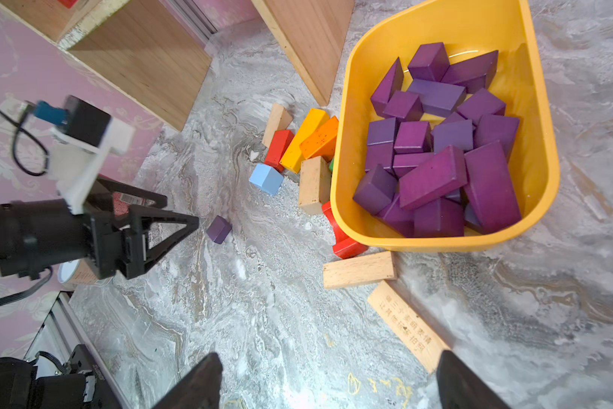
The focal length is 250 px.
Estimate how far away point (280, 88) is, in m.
0.45
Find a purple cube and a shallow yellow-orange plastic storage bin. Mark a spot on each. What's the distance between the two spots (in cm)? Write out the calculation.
Purple cube: pixel (428, 64), depth ≈ 27.1 cm
Shallow yellow-orange plastic storage bin: pixel (479, 27), depth ≈ 26.2 cm
Gap in the image plane ≈ 5.8 cm
Depth gap = 27.1 - 26.2 = 0.9 cm
Straight-line distance = sqrt(gap in the image plane^2 + depth gap^2) = sqrt(5.8^2 + 0.9^2) = 5.9 cm
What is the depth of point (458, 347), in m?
0.21
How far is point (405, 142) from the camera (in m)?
0.26
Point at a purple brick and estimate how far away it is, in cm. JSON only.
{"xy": [489, 189], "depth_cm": 20.1}
